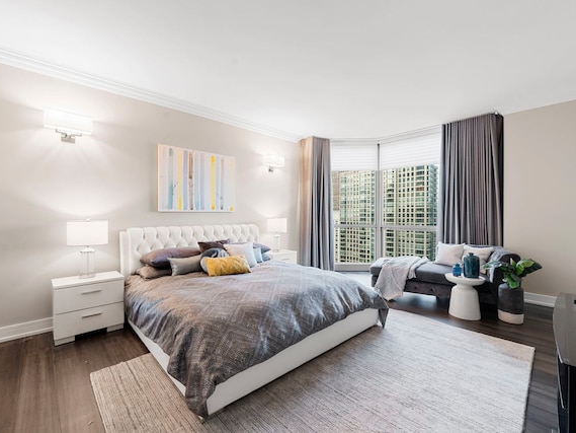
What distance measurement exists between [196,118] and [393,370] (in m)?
3.94

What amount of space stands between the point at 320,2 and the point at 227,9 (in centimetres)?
72

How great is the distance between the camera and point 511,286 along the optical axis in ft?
9.63

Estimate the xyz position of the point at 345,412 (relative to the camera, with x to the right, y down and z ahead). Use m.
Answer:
(0.37, 1.25, 1.64)

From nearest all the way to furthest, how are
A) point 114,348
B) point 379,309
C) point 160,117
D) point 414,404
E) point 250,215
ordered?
point 414,404, point 114,348, point 379,309, point 160,117, point 250,215

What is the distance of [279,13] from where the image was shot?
6.62ft

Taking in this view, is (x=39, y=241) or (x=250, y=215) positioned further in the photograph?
(x=250, y=215)

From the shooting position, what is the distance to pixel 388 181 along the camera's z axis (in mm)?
5506

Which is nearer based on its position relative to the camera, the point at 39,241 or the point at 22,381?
the point at 22,381

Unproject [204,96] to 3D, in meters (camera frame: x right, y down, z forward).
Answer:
(-1.14, -1.64, 3.48)

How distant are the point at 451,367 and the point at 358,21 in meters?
2.96

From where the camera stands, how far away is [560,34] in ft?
7.45

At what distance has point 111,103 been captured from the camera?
10.2ft

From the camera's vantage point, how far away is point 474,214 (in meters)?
4.14

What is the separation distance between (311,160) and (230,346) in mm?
4249

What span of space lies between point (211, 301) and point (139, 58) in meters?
2.54

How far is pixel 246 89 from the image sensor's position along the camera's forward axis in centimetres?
327

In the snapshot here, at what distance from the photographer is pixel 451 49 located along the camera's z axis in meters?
2.47

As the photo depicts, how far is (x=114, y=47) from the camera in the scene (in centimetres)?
242

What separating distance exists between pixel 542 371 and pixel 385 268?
1930 millimetres

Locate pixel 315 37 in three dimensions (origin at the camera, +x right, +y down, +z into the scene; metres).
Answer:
(0.24, -1.60, 2.29)

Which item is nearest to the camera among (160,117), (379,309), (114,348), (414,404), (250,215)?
(414,404)

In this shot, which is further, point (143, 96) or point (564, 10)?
point (143, 96)
